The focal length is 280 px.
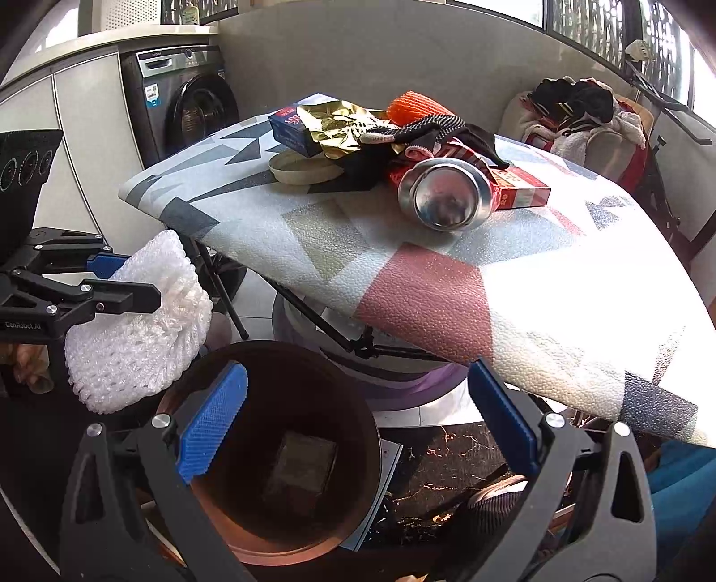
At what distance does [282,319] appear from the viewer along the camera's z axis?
0.531 metres

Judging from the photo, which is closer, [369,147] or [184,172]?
[369,147]

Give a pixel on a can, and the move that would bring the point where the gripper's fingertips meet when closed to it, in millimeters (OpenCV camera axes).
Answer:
(448, 197), offset (59, -97, 43)

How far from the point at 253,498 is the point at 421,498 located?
13.25 inches

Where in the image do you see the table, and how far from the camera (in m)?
(537, 314), 0.142 m

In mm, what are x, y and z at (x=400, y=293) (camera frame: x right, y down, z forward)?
(24, 3, 161)

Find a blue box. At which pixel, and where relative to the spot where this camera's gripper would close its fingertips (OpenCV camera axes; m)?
[291, 123], offset (-0.077, -0.222, 0.138)

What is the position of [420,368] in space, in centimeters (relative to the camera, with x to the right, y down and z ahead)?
(9.8, 12.8, 41.4)

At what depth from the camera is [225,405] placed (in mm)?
89

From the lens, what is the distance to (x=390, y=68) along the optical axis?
36.47 inches

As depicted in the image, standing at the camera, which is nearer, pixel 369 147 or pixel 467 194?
pixel 467 194

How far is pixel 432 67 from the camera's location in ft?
2.947

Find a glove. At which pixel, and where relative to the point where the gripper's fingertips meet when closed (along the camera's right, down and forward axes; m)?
(416, 128), offset (0.047, -0.168, 0.068)

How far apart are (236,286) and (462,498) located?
84.4 cm

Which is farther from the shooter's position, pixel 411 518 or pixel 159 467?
pixel 411 518

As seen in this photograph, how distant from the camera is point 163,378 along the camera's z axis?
0.418ft

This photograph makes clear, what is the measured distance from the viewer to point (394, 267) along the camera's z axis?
0.173 metres

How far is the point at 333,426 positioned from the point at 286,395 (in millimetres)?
77

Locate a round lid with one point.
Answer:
[304,168]

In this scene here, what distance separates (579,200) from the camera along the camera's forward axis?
0.270 m

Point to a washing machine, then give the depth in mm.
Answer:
(188,108), 735 mm

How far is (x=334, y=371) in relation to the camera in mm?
285

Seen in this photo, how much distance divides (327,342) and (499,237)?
13.47 inches
